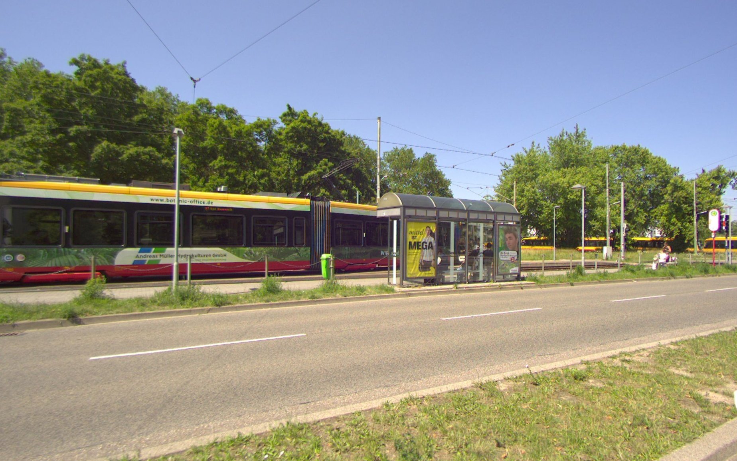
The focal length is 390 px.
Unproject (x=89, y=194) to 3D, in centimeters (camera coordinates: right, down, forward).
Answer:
(-940, -115, 1337)

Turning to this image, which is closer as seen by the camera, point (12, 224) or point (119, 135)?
point (12, 224)

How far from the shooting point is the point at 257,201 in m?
16.4

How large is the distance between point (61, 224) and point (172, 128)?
660 cm

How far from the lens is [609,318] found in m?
7.89

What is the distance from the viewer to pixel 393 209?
12.9 meters

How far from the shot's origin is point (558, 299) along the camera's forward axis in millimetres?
10802

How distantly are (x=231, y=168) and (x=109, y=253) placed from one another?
22575 mm

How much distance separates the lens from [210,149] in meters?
38.3

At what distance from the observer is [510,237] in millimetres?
15029

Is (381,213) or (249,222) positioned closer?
(381,213)

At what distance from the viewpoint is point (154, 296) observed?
9.20 metres

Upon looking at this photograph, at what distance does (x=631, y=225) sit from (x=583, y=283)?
63111mm

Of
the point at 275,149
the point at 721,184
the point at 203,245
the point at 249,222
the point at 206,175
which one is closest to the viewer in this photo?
the point at 203,245

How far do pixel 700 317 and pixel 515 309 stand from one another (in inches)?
145

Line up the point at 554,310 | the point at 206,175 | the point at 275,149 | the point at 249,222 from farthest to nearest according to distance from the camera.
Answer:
the point at 275,149 > the point at 206,175 > the point at 249,222 > the point at 554,310

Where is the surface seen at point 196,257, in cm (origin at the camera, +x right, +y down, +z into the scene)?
(-657, 99, 1510)

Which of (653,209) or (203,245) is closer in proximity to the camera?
(203,245)

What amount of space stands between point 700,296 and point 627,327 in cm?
683

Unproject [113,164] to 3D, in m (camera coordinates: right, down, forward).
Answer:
(-19.43, -4.84, 30.28)

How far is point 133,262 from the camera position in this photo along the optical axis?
45.9 feet

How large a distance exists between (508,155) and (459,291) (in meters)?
64.2

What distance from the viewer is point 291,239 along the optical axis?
677 inches
